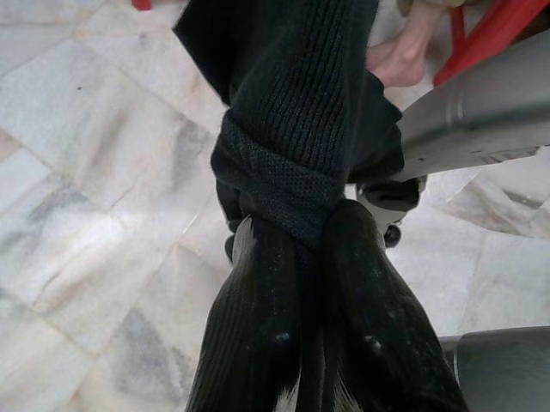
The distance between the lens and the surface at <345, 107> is 3.1 inches.
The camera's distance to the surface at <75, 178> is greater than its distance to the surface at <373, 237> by 30.5 inches.
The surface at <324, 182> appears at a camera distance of 3.1 inches.
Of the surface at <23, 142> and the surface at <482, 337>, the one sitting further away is the surface at <23, 142>.
